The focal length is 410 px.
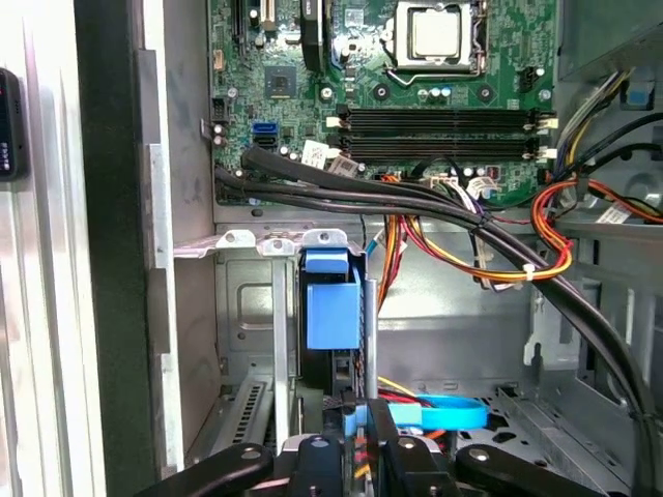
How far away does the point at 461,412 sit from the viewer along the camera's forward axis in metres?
0.163

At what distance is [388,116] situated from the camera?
0.946 ft

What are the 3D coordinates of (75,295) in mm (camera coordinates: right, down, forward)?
(-200, 33, 316)

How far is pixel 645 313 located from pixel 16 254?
420 mm

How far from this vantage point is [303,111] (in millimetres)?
290

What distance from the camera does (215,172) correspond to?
28.2 centimetres

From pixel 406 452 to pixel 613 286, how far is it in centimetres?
19.9

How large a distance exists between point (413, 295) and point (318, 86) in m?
0.172

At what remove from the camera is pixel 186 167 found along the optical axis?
24.5 centimetres

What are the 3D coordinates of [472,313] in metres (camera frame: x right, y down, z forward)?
(0.113, 0.048, 0.327)

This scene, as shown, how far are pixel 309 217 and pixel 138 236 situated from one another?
6.90 inches

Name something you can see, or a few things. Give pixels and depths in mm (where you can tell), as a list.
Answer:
- light blue data cable [445,412]
- disk [332,307]: 161 mm

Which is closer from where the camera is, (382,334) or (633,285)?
(633,285)

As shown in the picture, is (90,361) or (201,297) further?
(90,361)

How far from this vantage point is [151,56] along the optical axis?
14.0 centimetres

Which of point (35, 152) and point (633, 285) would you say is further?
point (35, 152)

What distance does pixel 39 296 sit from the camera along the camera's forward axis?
1.033ft

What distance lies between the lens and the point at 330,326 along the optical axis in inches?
6.37
